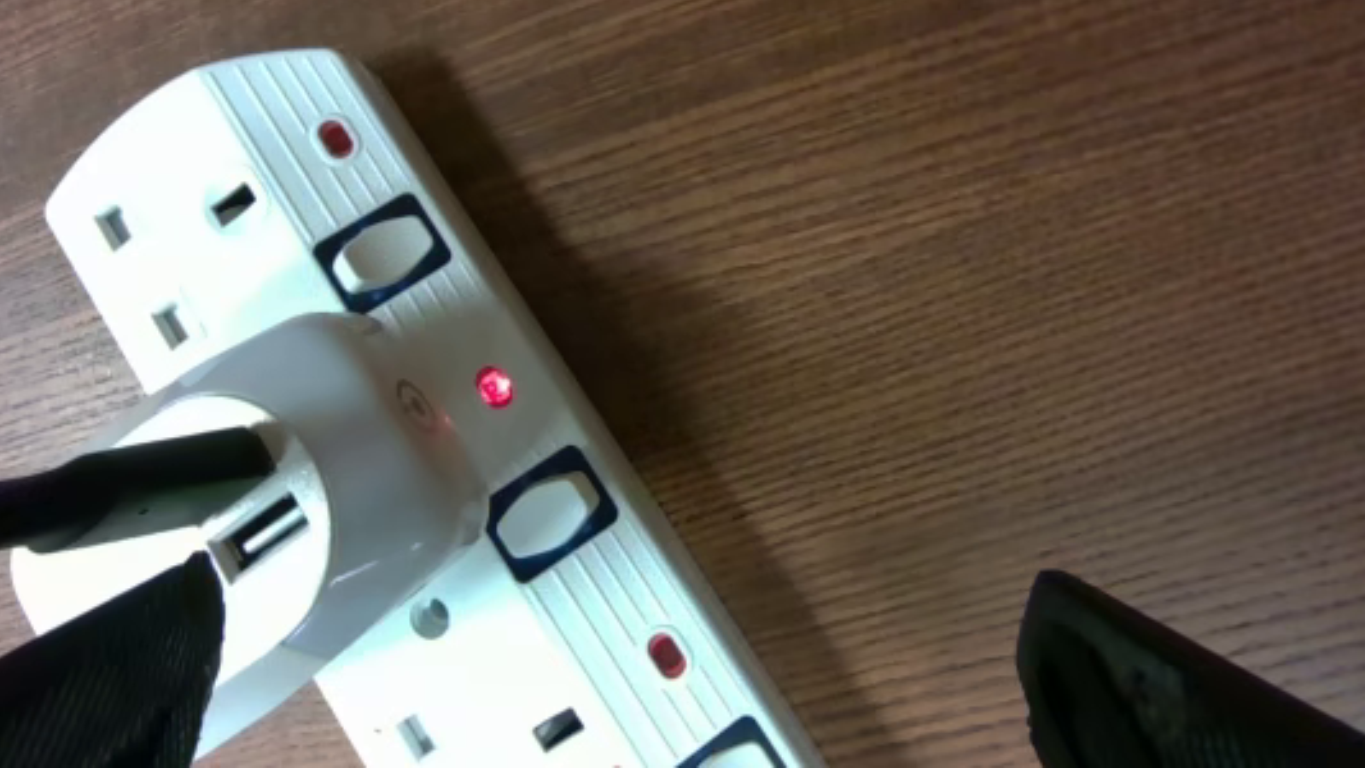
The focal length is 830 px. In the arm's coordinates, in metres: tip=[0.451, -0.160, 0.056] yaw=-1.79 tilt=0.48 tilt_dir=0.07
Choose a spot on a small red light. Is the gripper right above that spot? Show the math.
Small red light: pixel (495, 387)
Going straight down, the gripper lands at: (673, 498)
Gap right in the image ~ -0.030 m
Gap up in the image ~ 0.022 m
Image right, in the arm's axes = (cos(yaw), sin(yaw)) = (cos(-1.79), sin(-1.79)) = (-0.217, -0.976)
Image up, in the arm's axes = (-sin(yaw), cos(yaw)) = (0.976, -0.217)
Move = gap right * image right + gap up * image up = -0.030 * (-0.217, -0.976) + 0.022 * (0.976, -0.217) = (0.028, 0.025) m
Target = tip + move = (0.451, -0.160) + (0.028, 0.025) = (0.479, -0.135) m
Length of the move = sqrt(0.028**2 + 0.025**2) = 0.038 m
Lined up (within 0.02 m)? 0.038 >= 0.02, so no
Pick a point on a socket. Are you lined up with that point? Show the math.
Socket: pixel (577, 613)
Going straight down, the gripper lands at: (673, 498)
Gap right in the image ~ -0.014 m
Gap up in the image ~ -0.015 m
Image right, in the arm's axes = (cos(yaw), sin(yaw)) = (cos(-1.79), sin(-1.79)) = (-0.217, -0.976)
Image up, in the arm's axes = (-sin(yaw), cos(yaw)) = (0.976, -0.217)
Move = gap right * image right + gap up * image up = -0.014 * (-0.217, -0.976) + (-0.015) * (0.976, -0.217) = (-0.012, 0.017) m
Target = tip + move = (0.451, -0.160) + (-0.012, 0.017) = (0.439, -0.143) m
Length of the move = sqrt((-0.012)**2 + 0.017**2) = 0.021 m
Lined up (within 0.02 m)? 0.021 >= 0.02, so no
